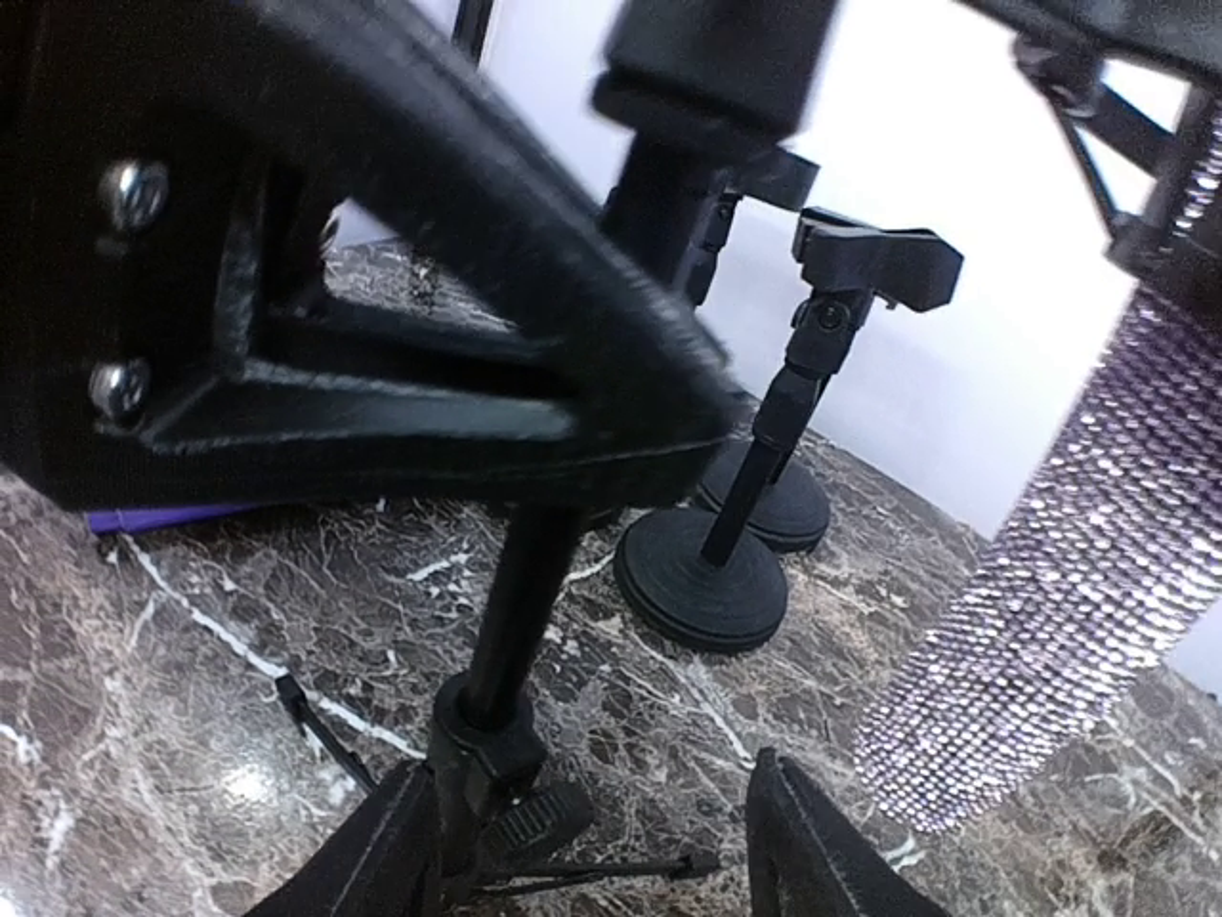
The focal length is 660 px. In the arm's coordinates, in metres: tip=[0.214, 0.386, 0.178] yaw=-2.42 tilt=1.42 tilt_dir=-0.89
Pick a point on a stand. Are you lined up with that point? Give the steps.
Stand: at (697, 574)
Where the gripper would land if it went straight down: (563, 844)
Error right in the picture: about 0.097 m
Error up in the picture: about 0.218 m
Picture right, in the arm's axes = (cos(yaw), sin(yaw)) = (cos(-2.42), sin(-2.42)) = (-0.751, -0.661)
Picture up, in the arm's axes = (-sin(yaw), cos(yaw)) = (0.661, -0.751)
Move = error right * picture right + error up * picture up = 0.097 * (-0.751, -0.661) + 0.218 * (0.661, -0.751) = (0.071, -0.228) m
New position = tip + move = (0.214, 0.386) + (0.071, -0.228) = (0.285, 0.158) m
Length of the move = sqrt(0.071^2 + (-0.228)^2) = 0.239 m
Lined up (within 0.02 m)? 0.239 >= 0.02, so no
